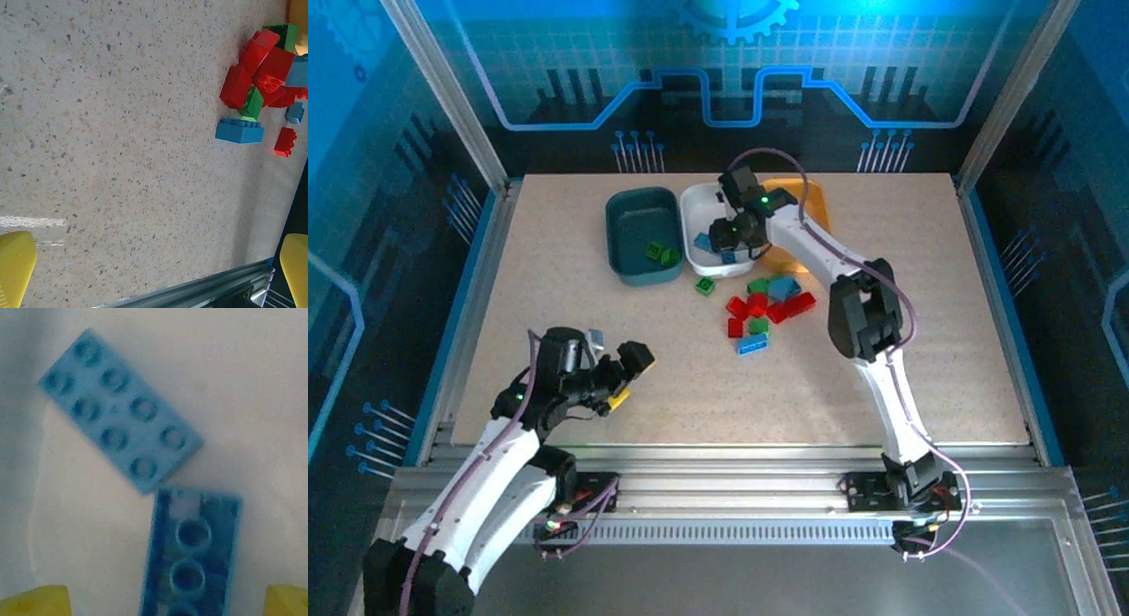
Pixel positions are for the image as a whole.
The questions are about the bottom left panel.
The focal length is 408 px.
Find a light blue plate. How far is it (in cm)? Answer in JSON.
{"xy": [120, 411], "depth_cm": 15.8}
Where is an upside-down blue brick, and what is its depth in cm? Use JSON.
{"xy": [189, 579], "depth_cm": 14.7}
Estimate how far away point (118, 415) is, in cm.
15.8
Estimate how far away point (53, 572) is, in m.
0.18
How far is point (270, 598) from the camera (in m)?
0.09
